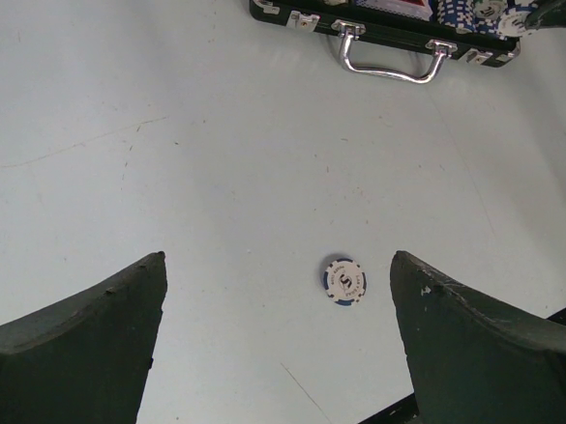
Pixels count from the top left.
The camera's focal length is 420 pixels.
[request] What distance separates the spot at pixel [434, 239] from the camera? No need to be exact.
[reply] 41 cm.
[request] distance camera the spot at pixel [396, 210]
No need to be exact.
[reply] 41 cm.
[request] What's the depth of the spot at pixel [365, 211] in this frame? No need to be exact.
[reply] 40 cm.
